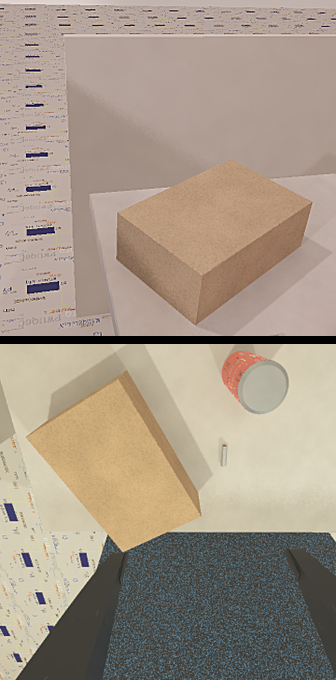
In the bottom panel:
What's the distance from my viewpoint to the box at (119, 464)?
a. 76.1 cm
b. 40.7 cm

b.

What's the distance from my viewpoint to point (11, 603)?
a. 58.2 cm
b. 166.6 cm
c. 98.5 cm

b.

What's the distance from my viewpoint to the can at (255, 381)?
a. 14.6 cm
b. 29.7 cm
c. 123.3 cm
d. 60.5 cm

b.

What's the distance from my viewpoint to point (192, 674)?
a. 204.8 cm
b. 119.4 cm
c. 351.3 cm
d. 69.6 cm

d.

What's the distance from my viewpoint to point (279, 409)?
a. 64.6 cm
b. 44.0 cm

b.

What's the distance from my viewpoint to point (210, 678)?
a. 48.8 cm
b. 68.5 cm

b.

